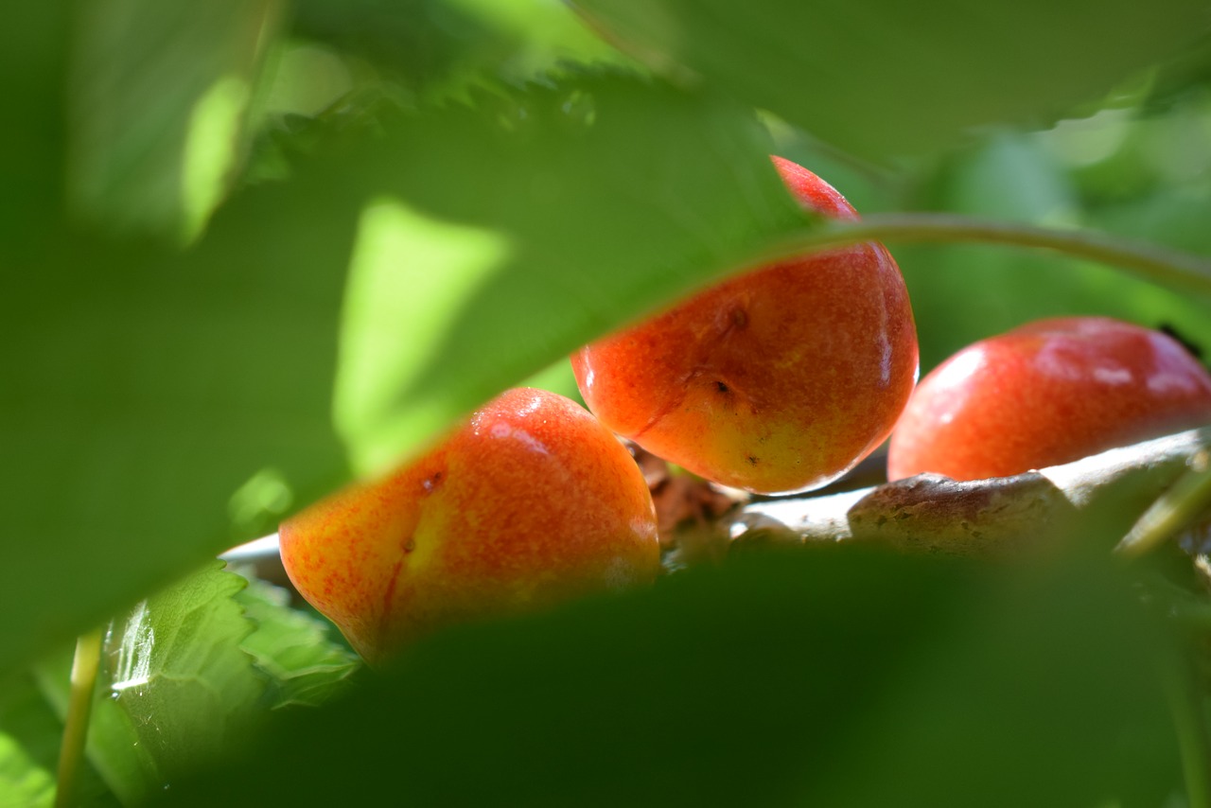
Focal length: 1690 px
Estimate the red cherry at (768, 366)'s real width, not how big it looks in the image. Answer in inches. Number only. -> 0.8
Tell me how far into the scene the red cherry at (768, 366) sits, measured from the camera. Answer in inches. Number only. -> 4.1
